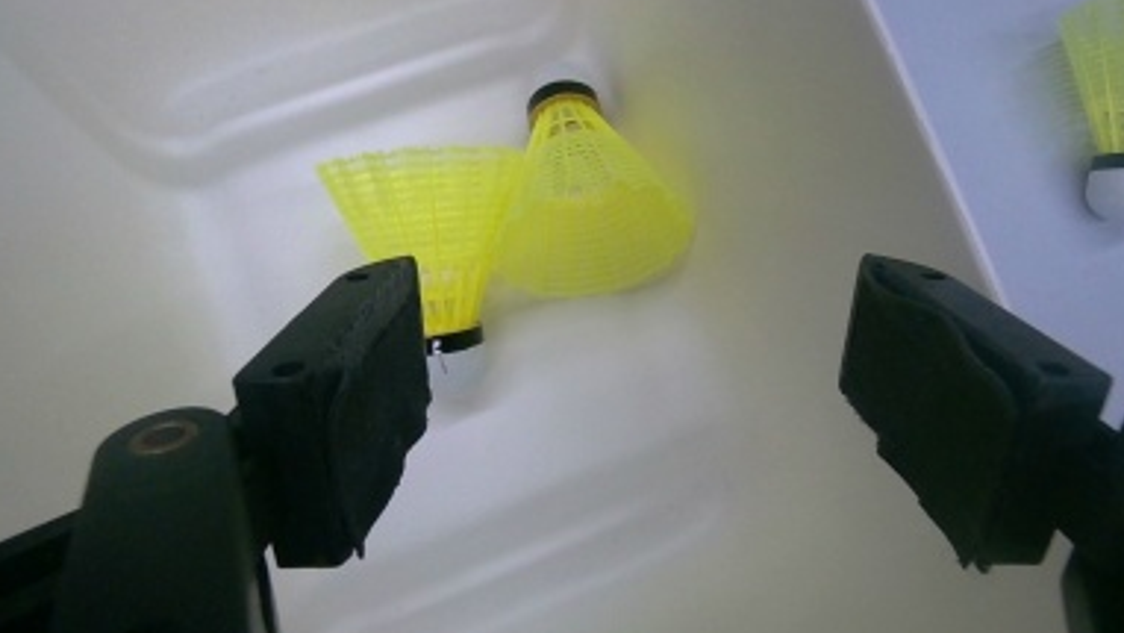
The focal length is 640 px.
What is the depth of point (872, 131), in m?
0.26
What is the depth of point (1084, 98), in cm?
24.9
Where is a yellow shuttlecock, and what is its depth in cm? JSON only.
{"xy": [598, 225], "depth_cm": 21.4}
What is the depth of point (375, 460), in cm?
8.4
